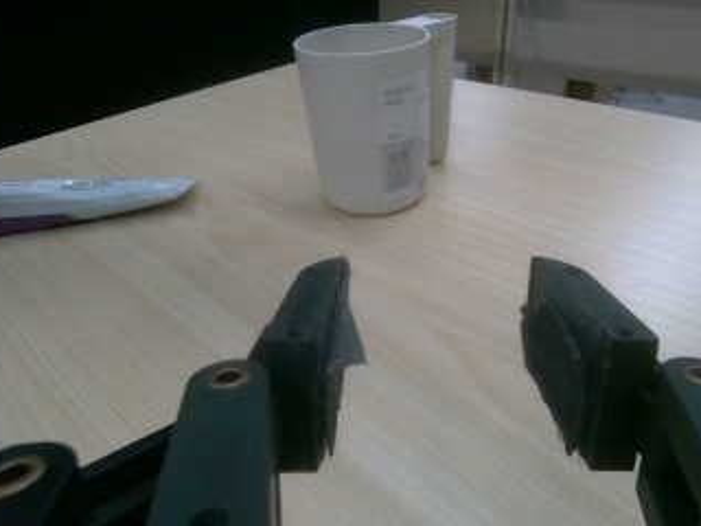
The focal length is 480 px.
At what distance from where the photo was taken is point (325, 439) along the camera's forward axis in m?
0.078

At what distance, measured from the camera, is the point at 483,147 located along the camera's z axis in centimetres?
36.2

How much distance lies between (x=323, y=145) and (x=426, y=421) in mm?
167

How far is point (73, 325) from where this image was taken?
24.0 centimetres

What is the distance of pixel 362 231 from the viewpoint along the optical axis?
0.922 feet

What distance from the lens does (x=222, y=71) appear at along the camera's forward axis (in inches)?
33.54

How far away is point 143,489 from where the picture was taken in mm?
65

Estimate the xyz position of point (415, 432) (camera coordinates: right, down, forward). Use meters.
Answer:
(0.024, 0.061, 0.171)

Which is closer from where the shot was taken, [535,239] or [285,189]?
[535,239]

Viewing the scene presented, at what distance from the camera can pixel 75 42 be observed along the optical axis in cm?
67.8

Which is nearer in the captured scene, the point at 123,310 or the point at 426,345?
the point at 426,345

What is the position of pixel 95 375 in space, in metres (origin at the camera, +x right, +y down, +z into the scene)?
(-0.107, 0.048, 0.211)

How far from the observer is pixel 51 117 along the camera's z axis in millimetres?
682

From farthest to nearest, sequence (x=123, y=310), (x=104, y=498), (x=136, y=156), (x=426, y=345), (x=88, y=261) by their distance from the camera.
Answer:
(x=136, y=156)
(x=88, y=261)
(x=123, y=310)
(x=426, y=345)
(x=104, y=498)

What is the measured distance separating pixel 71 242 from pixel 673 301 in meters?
0.333

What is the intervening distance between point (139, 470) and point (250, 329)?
0.158 meters

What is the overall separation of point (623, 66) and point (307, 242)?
1546 mm
